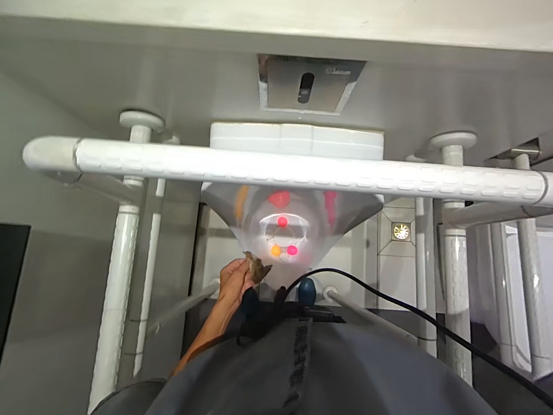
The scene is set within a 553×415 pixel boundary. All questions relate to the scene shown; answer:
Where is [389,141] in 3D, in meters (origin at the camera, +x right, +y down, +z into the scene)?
(0.244, -0.142, 0.589)

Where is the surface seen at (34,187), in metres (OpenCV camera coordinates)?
(-0.391, -0.032, 0.442)

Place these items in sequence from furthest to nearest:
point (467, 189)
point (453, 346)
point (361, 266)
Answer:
point (361, 266) > point (453, 346) > point (467, 189)

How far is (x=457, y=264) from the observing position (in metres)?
0.47

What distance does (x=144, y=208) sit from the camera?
597mm

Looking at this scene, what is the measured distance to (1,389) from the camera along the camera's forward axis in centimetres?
40.5

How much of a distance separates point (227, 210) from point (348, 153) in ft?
1.29

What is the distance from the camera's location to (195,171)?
26.3cm

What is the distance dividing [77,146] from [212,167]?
0.13 metres

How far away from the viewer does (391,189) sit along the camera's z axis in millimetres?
263

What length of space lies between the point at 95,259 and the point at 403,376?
0.56m

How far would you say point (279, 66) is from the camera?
447mm

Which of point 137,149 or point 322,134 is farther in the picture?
point 322,134

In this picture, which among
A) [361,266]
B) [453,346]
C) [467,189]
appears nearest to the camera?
[467,189]

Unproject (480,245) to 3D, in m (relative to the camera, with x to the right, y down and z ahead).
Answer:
(0.847, 0.158, 1.138)

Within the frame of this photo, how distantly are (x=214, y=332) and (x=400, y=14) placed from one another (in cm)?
53.2

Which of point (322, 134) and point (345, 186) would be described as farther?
point (322, 134)

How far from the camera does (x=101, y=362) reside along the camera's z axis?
1.446ft

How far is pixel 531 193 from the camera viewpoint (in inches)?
10.29

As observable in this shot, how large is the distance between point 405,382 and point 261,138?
39.8cm

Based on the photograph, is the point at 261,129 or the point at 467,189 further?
the point at 261,129

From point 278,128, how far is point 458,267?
394mm

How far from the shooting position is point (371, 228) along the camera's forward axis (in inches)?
58.15
